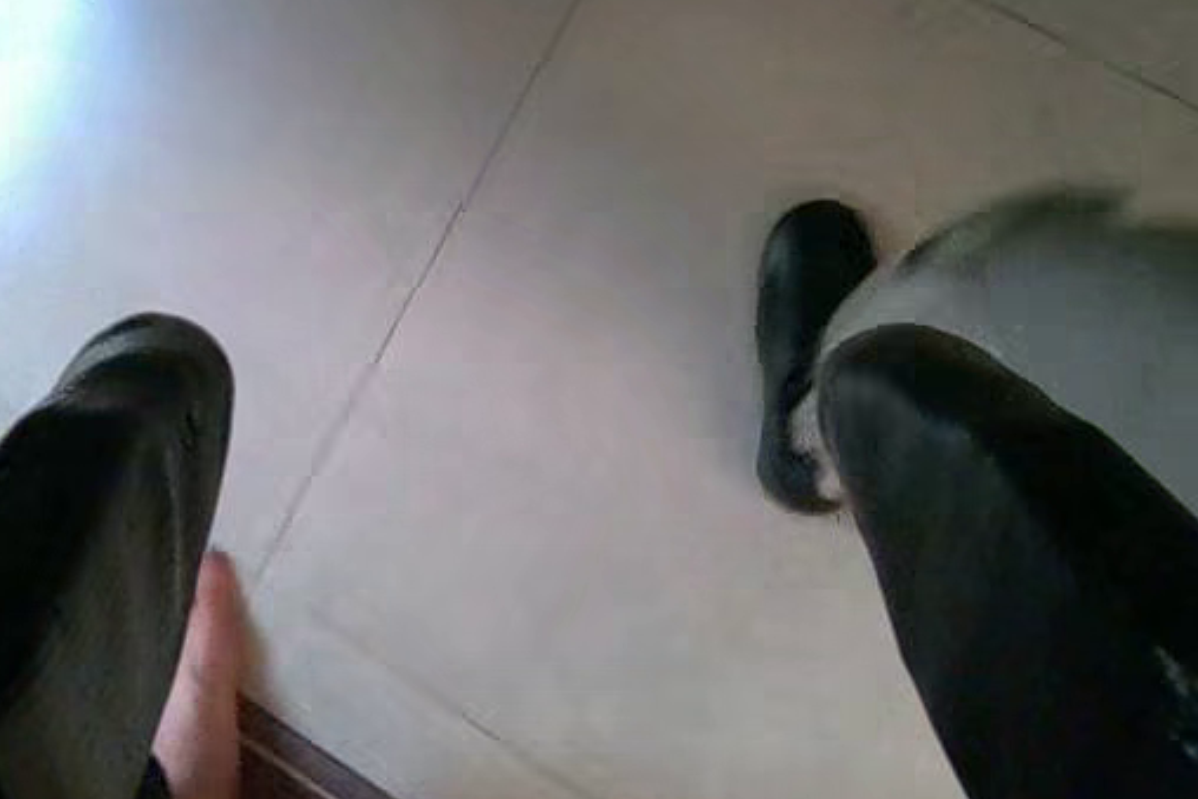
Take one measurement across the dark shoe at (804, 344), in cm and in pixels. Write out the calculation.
Actual span ≈ 19.1 cm
Endpoints: (777, 500), (829, 200)
Span in the image = √((829 - 777)² + (500 - 200)²) = 304 px
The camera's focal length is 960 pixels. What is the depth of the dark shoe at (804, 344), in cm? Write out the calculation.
Depth = focal length × actual span / span in the image = 960 × 19.1 / 304 = 60.3 cm
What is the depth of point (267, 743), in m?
0.71
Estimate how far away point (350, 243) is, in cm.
66.7
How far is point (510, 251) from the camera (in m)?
0.64
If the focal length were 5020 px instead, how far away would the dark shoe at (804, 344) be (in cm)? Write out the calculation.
Depth = focal length × actual span / span in the image = 5020 × 19.1 / 304 = 315.4 cm
